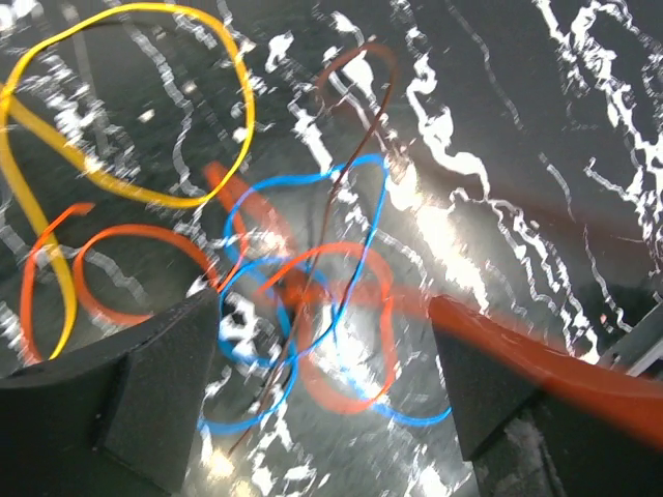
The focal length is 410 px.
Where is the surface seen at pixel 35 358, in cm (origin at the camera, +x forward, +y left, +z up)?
(19.8, 14.7, -5.3)

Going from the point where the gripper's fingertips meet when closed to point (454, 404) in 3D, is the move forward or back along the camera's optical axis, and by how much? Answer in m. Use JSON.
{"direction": "back", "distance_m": 0.022}

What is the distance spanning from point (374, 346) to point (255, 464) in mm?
94

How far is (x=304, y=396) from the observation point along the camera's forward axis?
232 mm

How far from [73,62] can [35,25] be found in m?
0.023

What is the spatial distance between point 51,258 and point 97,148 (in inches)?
2.35

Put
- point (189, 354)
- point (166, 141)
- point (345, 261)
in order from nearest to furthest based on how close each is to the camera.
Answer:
point (189, 354), point (166, 141), point (345, 261)

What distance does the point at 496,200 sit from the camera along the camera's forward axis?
0.863ft

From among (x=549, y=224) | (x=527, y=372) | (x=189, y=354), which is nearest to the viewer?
(x=527, y=372)

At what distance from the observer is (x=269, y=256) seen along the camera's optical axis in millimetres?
226

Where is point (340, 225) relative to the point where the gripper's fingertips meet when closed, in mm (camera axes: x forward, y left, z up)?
(87, -6, 35)

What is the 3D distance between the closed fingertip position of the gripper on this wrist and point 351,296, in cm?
9.1

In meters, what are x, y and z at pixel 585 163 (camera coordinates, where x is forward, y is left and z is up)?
(0.281, -0.178, 0.063)

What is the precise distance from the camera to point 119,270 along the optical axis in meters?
0.207

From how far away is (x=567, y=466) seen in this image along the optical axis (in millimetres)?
71

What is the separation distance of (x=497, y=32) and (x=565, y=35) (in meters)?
0.054

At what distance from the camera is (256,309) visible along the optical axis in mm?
225

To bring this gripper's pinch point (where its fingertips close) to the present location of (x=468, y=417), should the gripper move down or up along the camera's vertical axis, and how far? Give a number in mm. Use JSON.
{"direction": "down", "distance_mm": 28}

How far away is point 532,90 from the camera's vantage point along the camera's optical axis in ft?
0.885

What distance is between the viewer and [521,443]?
0.086 m

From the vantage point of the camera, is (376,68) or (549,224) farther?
(549,224)

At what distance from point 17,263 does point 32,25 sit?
0.117m

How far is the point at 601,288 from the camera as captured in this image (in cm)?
28.6

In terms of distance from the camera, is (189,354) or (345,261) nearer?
(189,354)

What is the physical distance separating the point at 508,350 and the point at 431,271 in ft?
0.524

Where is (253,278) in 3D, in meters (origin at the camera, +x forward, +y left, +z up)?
(0.224, 0.044, -0.014)

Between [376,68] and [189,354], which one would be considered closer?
[189,354]
